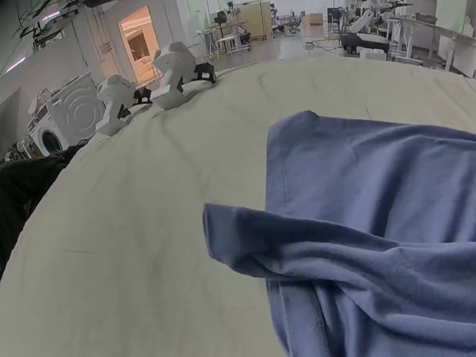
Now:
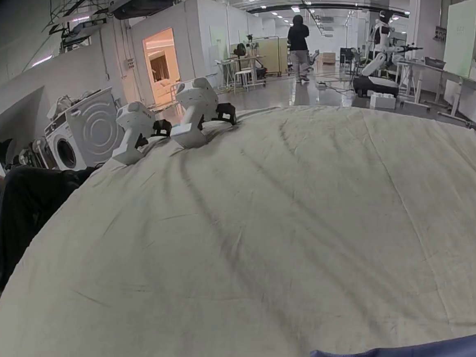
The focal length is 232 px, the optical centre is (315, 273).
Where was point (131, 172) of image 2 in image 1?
[114, 140]
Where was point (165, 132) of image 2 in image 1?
[146, 100]
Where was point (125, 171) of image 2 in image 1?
[108, 141]
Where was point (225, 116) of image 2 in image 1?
[205, 76]
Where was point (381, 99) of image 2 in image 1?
[371, 55]
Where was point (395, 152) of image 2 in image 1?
[376, 91]
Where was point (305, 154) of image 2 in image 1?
[283, 97]
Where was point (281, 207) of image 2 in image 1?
[256, 141]
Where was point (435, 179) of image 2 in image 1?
[416, 112]
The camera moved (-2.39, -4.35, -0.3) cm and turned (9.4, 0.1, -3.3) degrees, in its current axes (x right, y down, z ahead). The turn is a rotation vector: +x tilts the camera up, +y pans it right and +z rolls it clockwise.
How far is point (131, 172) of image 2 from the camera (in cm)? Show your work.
Match in image 1: (114, 140)
Lens distortion: too large to triangulate
Estimated depth: about 41.9 cm
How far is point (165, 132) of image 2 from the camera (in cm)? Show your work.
Match in image 1: (146, 100)
Lens distortion: too large to triangulate
Estimated depth: about 56.2 cm
